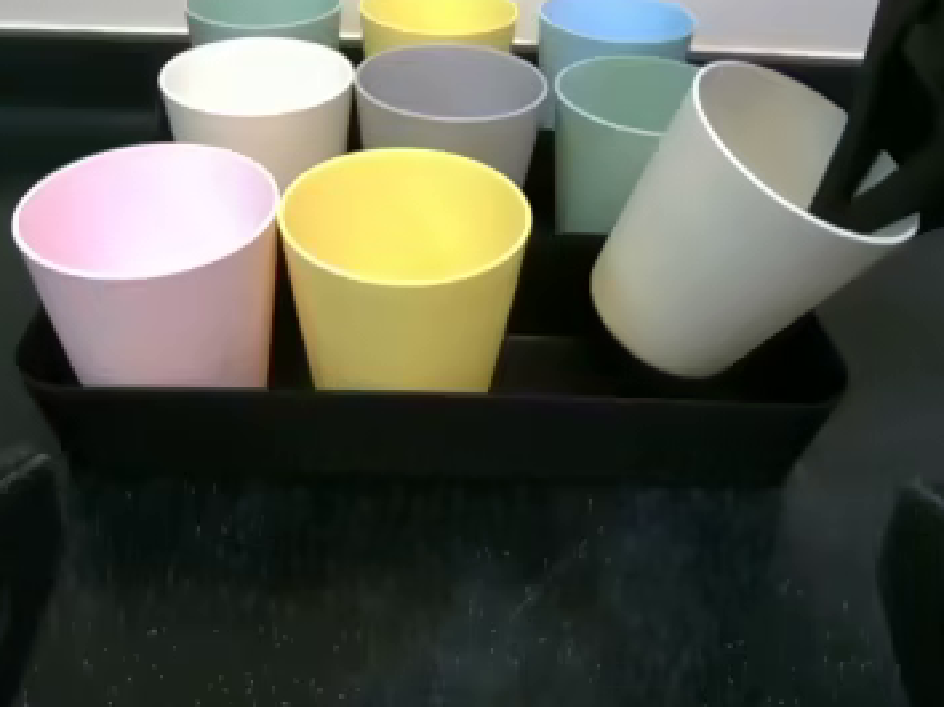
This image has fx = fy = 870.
**Question:** Tell me the sideways distance I'd have to cover to line up with the cream cup near (726, 230). Tell me briefly.
**Answer:** For the cream cup near (726, 230): 7 centimetres to the right.

**Question:** If the end effector travels 13 centimetres straight along where it's pointed, does it stop short of the yellow cup near (406, 262)? Reply YES or NO.
**Answer:** YES

**Question:** The gripper tips — how far from the black tray near (396, 422)? Tell me briefly.
**Answer:** approx 17 centimetres

**Question:** Tell me which way, left or right, the TCP should go for the yellow cup near (406, 262). Tell me briefly.
**Answer:** From what I can see, left.

**Question:** If the gripper moves 9.3 centimetres in the direction it points, is it still short of the cream cup near (726, 230), or not? Reply YES or NO.
**Answer:** YES

